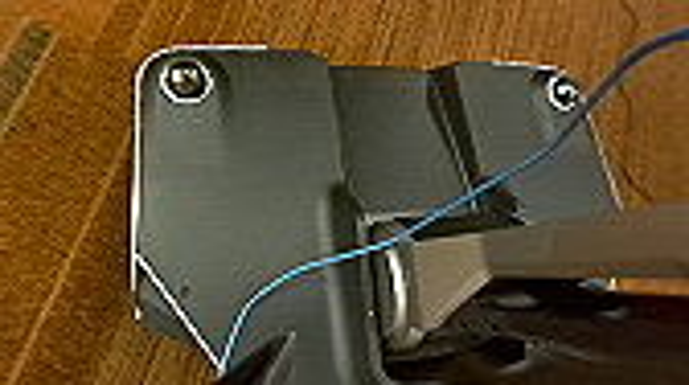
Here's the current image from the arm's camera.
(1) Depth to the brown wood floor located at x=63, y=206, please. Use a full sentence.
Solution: The brown wood floor located at x=63, y=206 appears at a camera distance of 24.4in.
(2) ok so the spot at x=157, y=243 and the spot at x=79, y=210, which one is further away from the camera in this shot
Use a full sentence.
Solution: Comparing the spot at x=79, y=210 and the spot at x=157, y=243, the more distant object is the spot at x=79, y=210.
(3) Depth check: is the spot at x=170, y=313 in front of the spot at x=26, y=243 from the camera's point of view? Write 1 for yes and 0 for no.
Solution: 1
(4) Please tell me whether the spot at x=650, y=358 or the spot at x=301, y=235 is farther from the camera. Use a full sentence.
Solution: Out of the spot at x=650, y=358 and the spot at x=301, y=235, the one further from the camera is the spot at x=301, y=235.
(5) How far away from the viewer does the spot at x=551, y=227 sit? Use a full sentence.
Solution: The spot at x=551, y=227 has a depth from the camera of 8.6in.
